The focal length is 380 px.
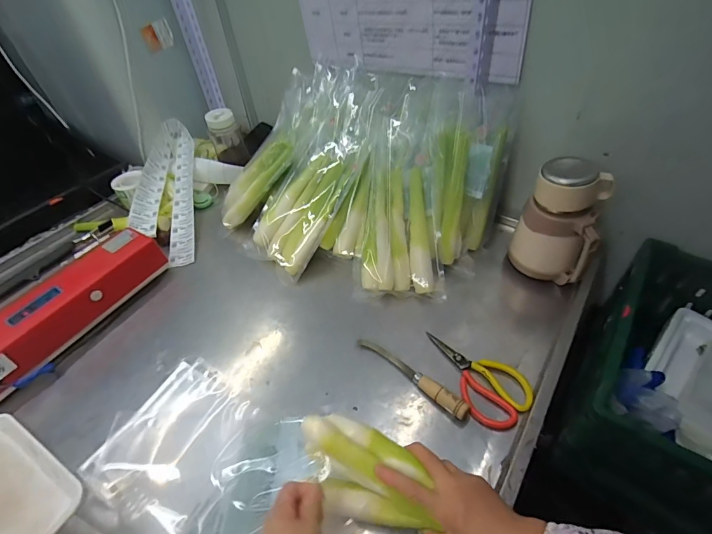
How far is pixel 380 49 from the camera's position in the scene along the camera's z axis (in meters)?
0.813

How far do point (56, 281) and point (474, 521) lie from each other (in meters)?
0.769

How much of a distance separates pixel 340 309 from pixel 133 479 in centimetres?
39.5

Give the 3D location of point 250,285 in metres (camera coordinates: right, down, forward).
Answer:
(-0.212, 0.038, 0.770)

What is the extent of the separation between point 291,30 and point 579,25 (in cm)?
69.5

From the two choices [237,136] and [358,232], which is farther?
[237,136]

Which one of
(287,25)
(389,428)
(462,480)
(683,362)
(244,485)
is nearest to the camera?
(462,480)

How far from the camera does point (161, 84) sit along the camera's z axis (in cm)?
102.9

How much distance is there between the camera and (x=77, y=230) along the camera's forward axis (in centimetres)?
93.7

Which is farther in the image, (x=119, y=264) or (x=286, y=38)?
(x=286, y=38)

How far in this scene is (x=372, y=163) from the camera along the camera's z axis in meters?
0.768

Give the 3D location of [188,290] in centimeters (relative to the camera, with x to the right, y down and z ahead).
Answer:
(-34.3, 4.9, 78.5)

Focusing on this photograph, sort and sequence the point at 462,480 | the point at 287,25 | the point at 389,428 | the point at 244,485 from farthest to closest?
the point at 287,25
the point at 389,428
the point at 244,485
the point at 462,480

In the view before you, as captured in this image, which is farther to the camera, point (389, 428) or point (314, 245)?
point (314, 245)

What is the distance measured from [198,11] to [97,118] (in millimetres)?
488

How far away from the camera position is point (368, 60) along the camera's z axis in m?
0.844

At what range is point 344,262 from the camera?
776 mm

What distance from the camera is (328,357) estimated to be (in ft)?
2.116

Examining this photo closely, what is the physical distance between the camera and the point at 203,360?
65.9cm

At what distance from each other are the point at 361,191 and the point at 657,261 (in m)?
0.592

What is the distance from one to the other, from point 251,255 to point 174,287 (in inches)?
6.64

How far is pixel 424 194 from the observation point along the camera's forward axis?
746 mm

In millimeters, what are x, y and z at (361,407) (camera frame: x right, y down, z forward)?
(9, 217, 588)
